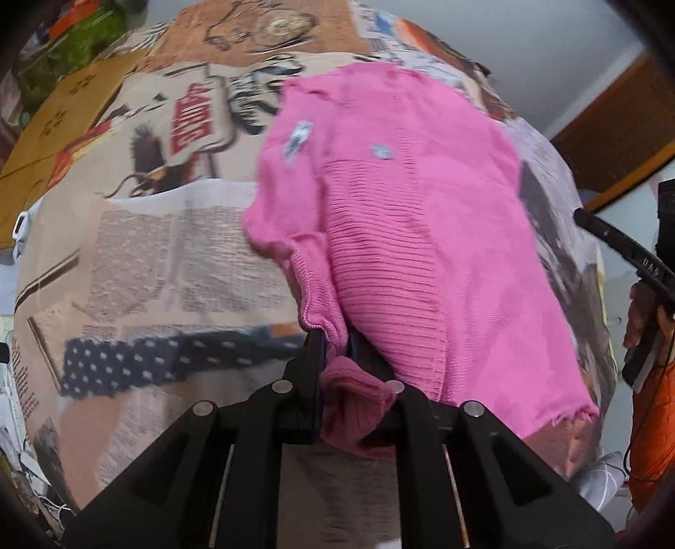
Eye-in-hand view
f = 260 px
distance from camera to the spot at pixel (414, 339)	10.0 cm.
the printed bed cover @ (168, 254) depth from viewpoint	14.2 cm.
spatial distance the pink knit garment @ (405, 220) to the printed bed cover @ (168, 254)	14.6 cm.
